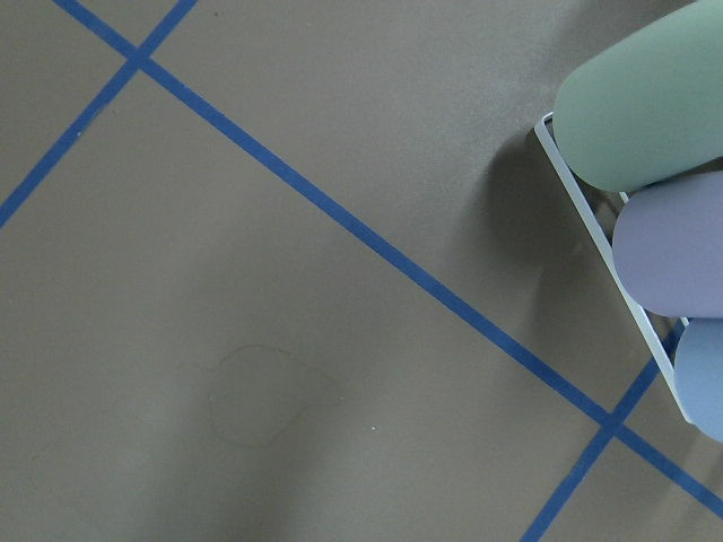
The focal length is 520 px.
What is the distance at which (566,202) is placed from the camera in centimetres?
34.7

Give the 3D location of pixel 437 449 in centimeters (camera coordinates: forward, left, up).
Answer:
(33.4, -4.9, -11.6)

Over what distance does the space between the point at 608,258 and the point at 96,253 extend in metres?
0.333

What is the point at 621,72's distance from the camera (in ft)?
0.813

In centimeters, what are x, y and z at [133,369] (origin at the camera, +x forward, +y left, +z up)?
(33.3, 14.6, -6.4)

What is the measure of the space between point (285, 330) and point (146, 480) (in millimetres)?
128

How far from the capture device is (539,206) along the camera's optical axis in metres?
0.347

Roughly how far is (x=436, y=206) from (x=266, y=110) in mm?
130

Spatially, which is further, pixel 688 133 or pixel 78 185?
pixel 78 185

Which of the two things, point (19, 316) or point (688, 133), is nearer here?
point (688, 133)

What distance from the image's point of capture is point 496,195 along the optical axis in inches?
13.64

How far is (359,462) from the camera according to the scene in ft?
1.090

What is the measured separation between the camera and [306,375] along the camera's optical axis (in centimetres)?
33.5

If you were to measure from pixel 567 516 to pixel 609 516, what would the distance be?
2.7 cm

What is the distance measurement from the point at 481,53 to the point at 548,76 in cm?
4.8

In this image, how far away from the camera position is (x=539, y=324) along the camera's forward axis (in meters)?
0.341

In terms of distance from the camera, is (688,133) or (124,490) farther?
(124,490)

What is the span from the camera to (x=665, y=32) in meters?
0.231

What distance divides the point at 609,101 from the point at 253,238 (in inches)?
8.64

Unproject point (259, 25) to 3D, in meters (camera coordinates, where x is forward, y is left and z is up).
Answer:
(0.351, 0.069, 0.164)

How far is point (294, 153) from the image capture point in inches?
13.59
